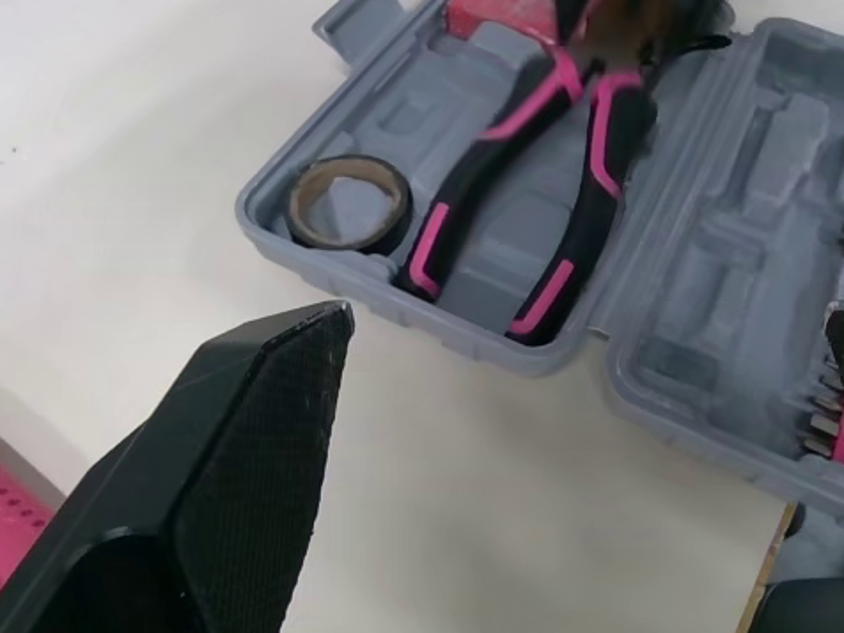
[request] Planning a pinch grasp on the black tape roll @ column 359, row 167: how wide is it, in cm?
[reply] roughly 4.3 centimeters
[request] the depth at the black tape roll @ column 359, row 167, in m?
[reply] Somewhere near 0.245 meters.
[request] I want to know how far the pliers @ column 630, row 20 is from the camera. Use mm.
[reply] About 239 millimeters from the camera.
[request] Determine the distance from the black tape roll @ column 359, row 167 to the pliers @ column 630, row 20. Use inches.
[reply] Best guess: 4.2 inches.
